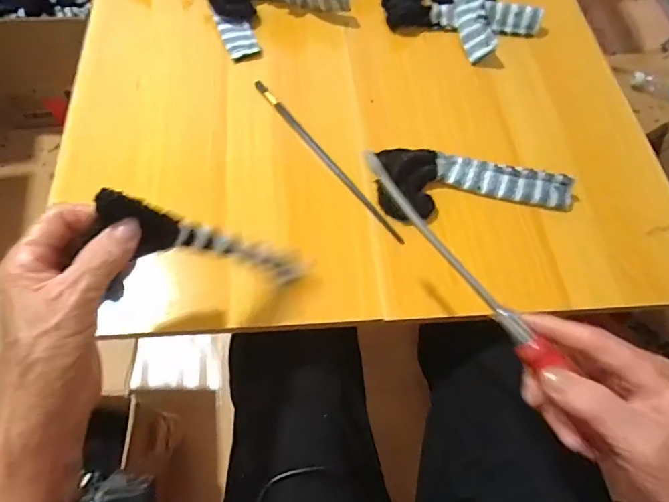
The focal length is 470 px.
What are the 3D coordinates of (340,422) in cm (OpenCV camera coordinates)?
(0.5, 15.2, 41.7)

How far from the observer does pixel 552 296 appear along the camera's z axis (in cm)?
41.0

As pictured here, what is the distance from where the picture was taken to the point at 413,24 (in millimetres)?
558

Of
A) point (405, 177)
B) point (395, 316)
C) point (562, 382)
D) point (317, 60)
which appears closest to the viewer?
point (562, 382)

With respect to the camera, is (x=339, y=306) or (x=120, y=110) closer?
(x=339, y=306)

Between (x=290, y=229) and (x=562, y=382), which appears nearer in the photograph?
(x=562, y=382)

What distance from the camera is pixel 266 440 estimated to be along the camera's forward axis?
1.331ft

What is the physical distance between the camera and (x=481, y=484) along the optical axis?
1.344ft

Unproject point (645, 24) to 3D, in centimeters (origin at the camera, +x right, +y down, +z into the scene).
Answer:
(85.5, -62.4, 134.5)

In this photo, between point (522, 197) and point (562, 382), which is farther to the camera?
point (522, 197)

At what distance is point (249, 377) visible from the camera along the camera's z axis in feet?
1.430

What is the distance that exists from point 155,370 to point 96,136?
828mm

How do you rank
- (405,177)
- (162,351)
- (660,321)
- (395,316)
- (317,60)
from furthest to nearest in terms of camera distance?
(162,351) → (660,321) → (317,60) → (405,177) → (395,316)

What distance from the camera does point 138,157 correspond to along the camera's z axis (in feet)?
1.453

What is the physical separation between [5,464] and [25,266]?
0.101 metres

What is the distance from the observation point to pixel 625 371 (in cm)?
28.8

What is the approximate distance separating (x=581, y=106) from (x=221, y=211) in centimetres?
39.9

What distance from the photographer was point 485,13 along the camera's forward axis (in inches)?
21.03

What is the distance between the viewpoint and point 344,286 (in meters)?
0.401

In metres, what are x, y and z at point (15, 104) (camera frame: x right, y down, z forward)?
(-0.805, -0.370, 1.136)

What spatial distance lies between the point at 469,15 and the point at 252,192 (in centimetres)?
32.8

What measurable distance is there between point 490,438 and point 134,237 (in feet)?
1.115

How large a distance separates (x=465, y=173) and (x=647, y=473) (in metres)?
0.275
